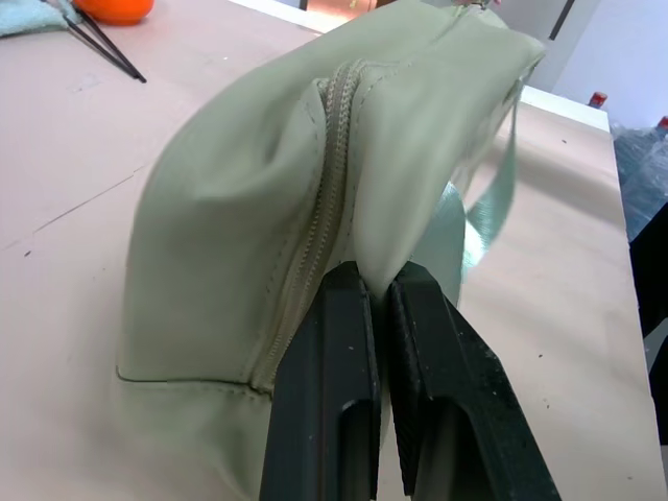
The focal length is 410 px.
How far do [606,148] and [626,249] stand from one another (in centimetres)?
24.0

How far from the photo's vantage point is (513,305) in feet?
0.932

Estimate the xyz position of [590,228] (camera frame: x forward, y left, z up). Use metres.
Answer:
(0.380, -0.235, 0.022)

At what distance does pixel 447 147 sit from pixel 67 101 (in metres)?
0.398

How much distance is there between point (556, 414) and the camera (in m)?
0.227

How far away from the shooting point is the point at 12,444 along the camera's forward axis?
0.166 meters

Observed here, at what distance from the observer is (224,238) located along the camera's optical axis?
9.2cm

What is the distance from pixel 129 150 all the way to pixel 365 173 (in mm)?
304

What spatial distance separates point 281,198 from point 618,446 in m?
0.239

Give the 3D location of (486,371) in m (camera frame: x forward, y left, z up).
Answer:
(0.063, -0.023, -0.018)

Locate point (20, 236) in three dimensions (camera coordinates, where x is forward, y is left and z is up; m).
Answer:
(0.244, 0.191, 0.009)

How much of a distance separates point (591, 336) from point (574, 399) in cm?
6.0

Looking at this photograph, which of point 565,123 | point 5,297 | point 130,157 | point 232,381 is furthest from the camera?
point 565,123

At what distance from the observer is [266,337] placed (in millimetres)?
107

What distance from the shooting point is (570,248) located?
0.349 meters

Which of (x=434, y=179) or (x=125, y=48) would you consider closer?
(x=434, y=179)

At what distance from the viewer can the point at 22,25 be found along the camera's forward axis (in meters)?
0.430

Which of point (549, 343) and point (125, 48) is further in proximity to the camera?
point (125, 48)

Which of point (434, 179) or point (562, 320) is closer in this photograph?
point (434, 179)

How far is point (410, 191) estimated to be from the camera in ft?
0.274

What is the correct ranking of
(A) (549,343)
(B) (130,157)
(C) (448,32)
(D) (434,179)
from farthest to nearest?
(B) (130,157) → (A) (549,343) → (C) (448,32) → (D) (434,179)

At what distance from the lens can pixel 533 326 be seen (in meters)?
0.274
